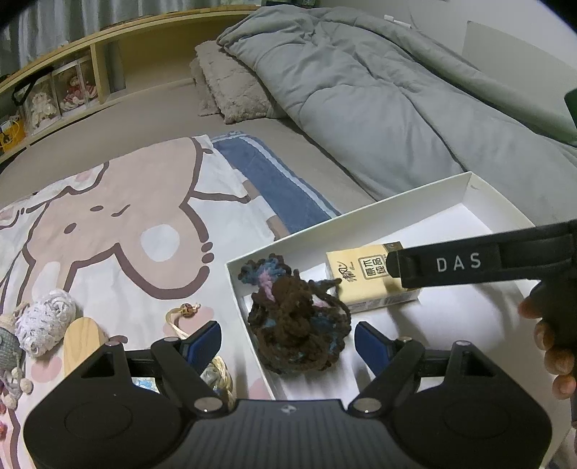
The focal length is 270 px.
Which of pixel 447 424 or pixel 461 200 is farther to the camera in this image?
pixel 461 200

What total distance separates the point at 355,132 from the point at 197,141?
26.9 centimetres

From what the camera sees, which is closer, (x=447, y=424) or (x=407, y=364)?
(x=447, y=424)

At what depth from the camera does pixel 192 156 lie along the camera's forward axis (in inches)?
15.04

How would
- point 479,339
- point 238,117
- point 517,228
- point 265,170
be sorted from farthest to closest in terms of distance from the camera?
1. point 238,117
2. point 265,170
3. point 517,228
4. point 479,339

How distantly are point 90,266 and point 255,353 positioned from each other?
0.767ft

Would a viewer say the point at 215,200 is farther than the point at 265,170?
No

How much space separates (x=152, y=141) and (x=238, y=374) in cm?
53.6

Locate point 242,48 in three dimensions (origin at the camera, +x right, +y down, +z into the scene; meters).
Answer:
(-0.114, -0.530, 0.499)

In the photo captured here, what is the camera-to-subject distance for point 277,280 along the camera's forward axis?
0.164 meters

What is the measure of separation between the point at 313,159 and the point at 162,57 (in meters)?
0.966

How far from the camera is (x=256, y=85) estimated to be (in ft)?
1.814

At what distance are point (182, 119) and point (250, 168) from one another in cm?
38.1

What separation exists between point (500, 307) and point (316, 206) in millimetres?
250

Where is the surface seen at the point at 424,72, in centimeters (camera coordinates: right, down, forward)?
(31.3, -44.0, 44.4)

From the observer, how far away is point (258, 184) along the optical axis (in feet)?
1.129

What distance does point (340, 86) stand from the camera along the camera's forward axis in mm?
431

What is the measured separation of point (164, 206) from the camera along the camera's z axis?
0.316 metres

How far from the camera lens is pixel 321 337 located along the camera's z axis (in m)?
0.155

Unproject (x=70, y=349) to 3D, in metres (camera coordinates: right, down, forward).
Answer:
(-0.194, 0.076, 0.171)

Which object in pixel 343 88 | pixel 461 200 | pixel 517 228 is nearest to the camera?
pixel 517 228

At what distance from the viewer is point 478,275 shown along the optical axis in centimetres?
8.5

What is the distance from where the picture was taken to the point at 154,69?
32.21 inches
